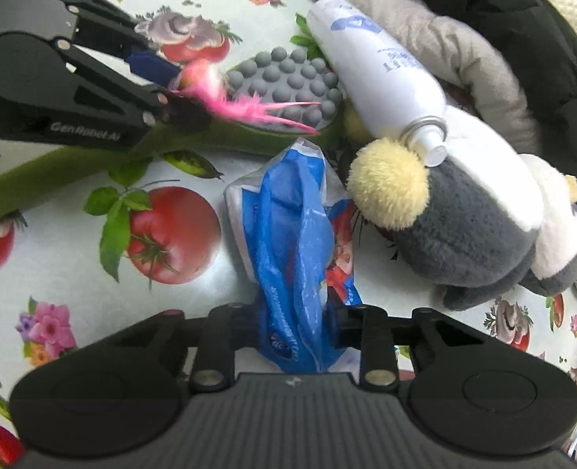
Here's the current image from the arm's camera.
I want to know how far the spot at pixel (419, 438) is from the camera. Measure in metres. Reply in plain English.

The spot at pixel (419, 438) sits about 0.038 m away.

What distance separates the spot at pixel (294, 134) from the camera? Measure in metres. Reply in plain English.

It's about 0.180 m away.

Does the camera see the spot at pixel (343, 69) from a shorter distance than the spot at pixel (148, 369)?

nope

Is it more than 0.38 m from the camera to the spot at pixel (141, 297)?

nope

